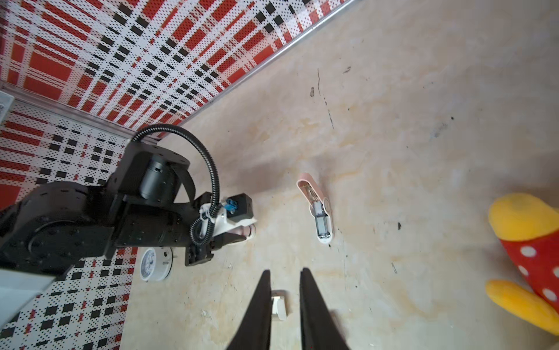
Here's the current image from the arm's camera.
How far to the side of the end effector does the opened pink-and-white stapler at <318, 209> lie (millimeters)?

60 millimeters to the right

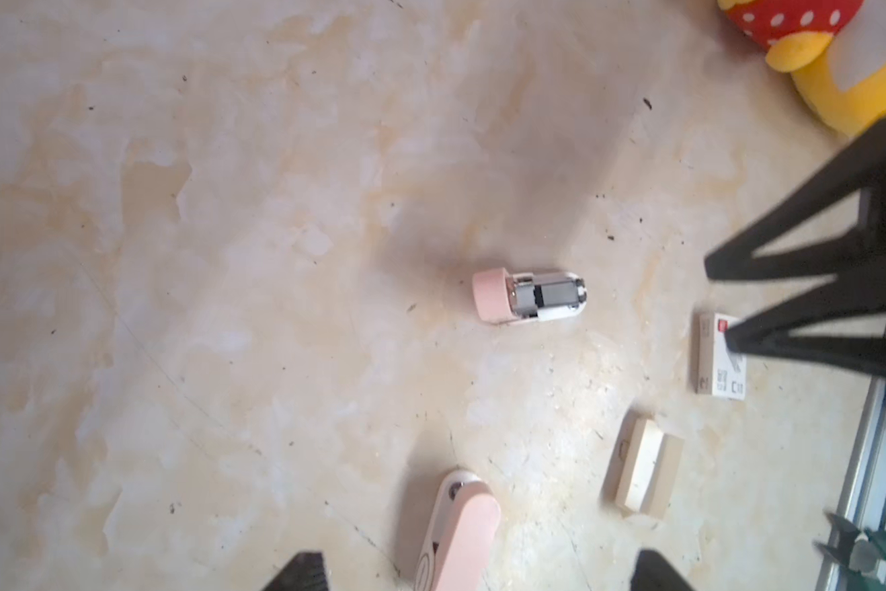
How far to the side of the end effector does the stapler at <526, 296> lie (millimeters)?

32 millimeters to the right

